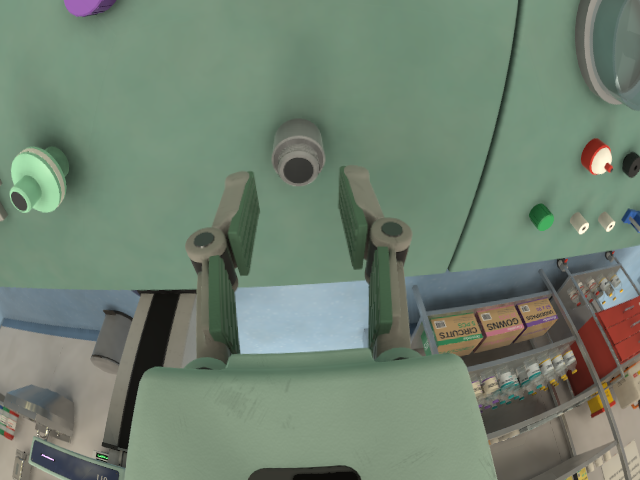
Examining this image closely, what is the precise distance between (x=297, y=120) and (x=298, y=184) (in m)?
0.04

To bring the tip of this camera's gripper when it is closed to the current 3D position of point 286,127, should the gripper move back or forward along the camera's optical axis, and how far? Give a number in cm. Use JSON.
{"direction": "forward", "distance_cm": 3.2}

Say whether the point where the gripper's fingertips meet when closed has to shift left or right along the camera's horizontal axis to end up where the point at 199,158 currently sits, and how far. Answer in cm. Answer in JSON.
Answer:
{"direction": "left", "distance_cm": 7.1}

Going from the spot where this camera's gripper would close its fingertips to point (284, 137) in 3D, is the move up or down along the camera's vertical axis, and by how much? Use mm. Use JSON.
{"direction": "up", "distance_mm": 41}

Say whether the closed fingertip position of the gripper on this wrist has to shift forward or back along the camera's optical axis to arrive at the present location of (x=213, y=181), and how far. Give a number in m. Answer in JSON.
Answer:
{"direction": "forward", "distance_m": 0.065}

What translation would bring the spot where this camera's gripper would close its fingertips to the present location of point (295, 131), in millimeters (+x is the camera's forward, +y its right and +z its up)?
(24, -4, 45)

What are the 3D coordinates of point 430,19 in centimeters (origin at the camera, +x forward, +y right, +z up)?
(13.2, 6.3, 12.6)

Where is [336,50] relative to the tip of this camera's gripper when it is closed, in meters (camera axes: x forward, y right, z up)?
(0.011, 0.019, 0.091)

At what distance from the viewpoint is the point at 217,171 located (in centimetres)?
19.5

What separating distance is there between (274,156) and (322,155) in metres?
0.03

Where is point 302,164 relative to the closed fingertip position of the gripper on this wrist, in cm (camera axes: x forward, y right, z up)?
(1.9, 0.1, 2.4)

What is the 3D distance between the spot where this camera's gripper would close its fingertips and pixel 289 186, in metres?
0.08

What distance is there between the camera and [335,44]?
0.472 feet

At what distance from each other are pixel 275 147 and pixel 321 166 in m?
0.03

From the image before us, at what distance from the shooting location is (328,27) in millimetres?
137

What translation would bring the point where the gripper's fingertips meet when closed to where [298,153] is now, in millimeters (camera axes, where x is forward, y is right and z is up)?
(15, -1, 29)

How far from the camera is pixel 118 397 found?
0.78m

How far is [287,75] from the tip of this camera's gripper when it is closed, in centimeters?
8.2

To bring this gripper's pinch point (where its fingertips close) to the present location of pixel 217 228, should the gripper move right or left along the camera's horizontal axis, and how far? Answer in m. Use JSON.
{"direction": "left", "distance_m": 0.028}

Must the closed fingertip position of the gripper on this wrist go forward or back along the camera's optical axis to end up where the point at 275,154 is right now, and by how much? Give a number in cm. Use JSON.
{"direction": "forward", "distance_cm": 2.5}
